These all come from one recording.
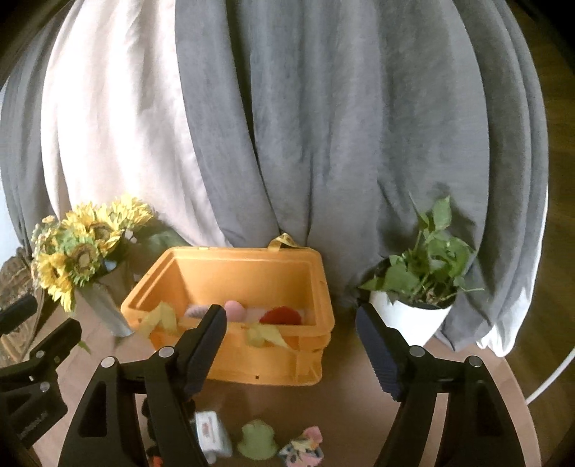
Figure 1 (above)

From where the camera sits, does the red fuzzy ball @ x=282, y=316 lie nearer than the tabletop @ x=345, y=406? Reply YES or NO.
NO.

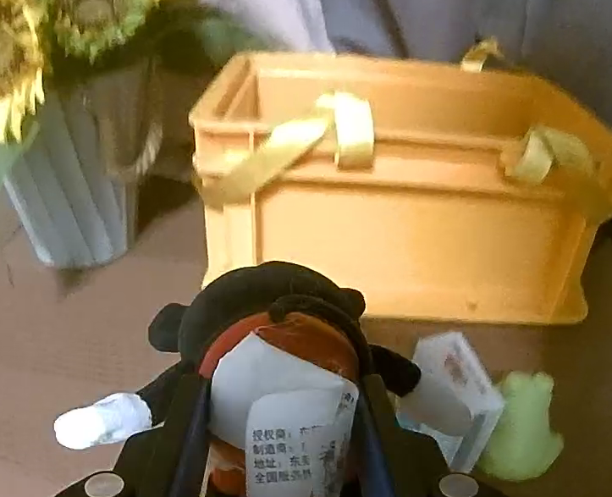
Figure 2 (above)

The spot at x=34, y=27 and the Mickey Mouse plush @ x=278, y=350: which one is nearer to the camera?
The Mickey Mouse plush @ x=278, y=350.

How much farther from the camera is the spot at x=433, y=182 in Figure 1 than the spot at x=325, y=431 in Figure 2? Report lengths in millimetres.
184 millimetres.

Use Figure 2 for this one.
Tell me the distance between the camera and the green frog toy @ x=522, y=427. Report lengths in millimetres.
252 millimetres.

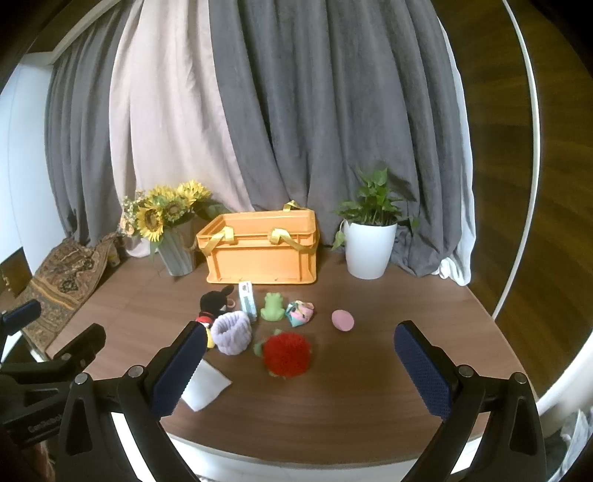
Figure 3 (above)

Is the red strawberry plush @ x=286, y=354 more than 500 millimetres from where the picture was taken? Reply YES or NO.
NO.

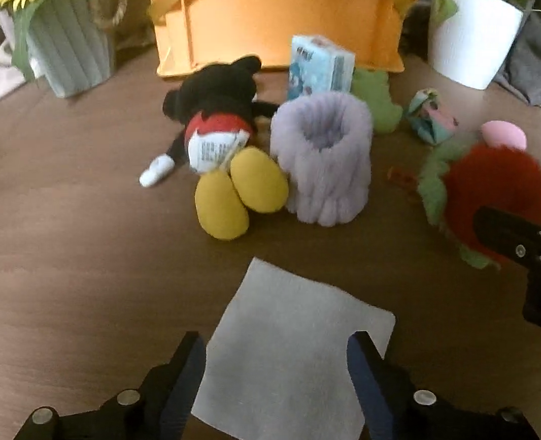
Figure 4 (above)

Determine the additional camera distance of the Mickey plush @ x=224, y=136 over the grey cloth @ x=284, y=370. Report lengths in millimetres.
40 millimetres.

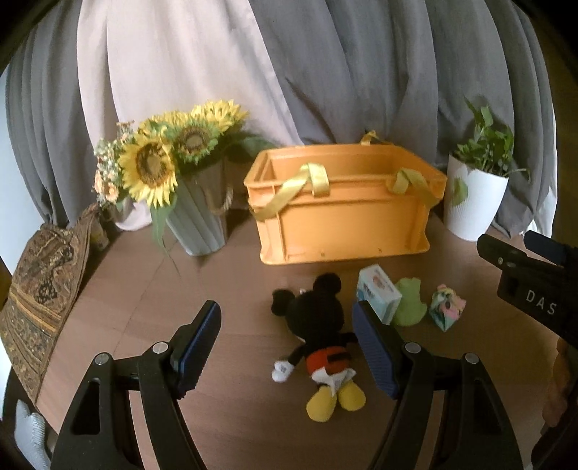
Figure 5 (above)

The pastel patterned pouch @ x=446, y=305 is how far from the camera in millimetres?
211 millimetres.

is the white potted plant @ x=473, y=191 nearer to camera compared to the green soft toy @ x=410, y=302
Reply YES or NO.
NO.

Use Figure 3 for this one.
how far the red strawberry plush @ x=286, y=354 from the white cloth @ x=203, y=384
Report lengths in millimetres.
151 millimetres.

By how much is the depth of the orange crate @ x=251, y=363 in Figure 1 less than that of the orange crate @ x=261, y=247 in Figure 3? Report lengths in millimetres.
241 millimetres.

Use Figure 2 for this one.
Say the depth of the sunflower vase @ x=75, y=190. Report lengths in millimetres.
354 millimetres.

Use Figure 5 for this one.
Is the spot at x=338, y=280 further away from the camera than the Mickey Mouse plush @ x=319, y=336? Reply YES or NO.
YES.

